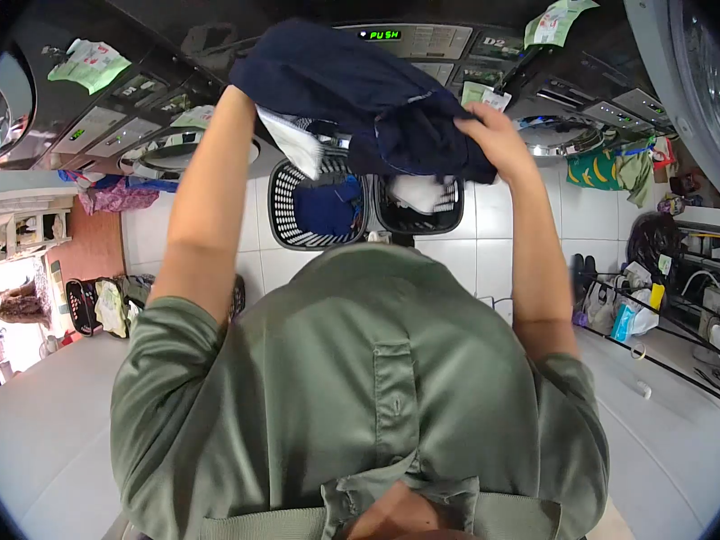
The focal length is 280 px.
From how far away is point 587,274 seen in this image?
1261 millimetres

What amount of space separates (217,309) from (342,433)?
0.538ft

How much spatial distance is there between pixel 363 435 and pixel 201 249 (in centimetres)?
21.8

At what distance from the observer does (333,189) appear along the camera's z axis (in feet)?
3.86

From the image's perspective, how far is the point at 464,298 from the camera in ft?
0.79

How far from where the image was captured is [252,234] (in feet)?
4.70

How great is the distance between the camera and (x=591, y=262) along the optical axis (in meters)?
1.30

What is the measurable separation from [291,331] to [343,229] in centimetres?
109.3

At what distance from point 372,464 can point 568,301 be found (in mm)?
294

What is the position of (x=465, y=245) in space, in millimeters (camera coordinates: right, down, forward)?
(553, -129, 1377)

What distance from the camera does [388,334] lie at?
0.21 metres

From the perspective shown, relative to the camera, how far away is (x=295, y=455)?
0.445 feet

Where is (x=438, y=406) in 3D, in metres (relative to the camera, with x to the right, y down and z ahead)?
(0.053, 0.092, 0.166)

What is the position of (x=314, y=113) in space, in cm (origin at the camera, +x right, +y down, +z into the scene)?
(-5.2, -18.0, 27.8)

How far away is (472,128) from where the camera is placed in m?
0.28

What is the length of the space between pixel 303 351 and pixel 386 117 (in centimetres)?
25.8

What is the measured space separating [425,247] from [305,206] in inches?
26.93

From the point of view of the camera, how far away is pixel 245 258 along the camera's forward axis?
1.44 meters
